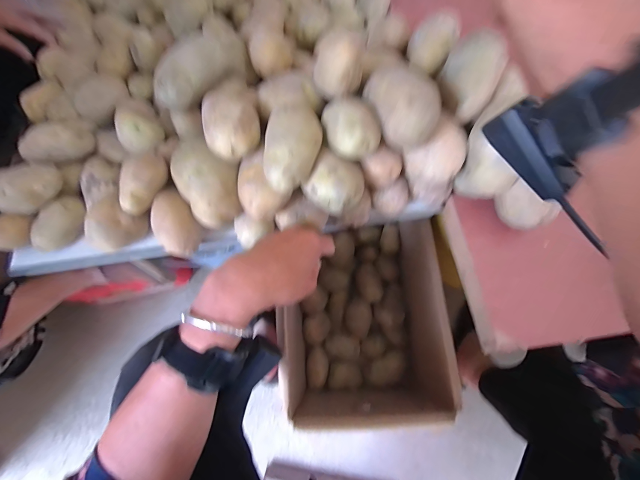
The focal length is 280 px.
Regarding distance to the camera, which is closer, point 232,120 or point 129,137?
point 232,120

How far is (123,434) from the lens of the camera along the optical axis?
21.0 cm

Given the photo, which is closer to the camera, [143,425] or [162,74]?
[143,425]

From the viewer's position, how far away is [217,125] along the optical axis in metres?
0.28

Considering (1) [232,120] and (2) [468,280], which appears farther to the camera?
(2) [468,280]

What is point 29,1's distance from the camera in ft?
1.47

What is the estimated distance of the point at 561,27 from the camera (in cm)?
13.5

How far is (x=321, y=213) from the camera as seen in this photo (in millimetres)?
341

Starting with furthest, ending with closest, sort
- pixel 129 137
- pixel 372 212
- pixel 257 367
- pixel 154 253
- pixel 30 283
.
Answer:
pixel 372 212, pixel 30 283, pixel 154 253, pixel 129 137, pixel 257 367

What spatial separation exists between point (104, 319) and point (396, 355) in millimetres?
730

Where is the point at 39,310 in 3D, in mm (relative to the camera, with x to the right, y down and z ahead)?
(-449, 113, 455)

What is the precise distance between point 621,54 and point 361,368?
0.64 m

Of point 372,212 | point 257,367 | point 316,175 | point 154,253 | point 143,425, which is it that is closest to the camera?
point 143,425

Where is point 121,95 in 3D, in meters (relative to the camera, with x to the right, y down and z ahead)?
(-0.284, -0.206, 0.405)

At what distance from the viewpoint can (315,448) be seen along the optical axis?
650mm

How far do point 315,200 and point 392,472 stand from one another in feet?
2.17

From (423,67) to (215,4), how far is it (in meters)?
0.33

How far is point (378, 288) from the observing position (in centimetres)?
64.4

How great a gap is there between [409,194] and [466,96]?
12.1cm

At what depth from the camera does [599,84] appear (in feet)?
0.43

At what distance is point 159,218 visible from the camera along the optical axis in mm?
338

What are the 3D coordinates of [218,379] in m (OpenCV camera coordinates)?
(-0.082, 0.114, 0.231)

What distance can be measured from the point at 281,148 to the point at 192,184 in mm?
114
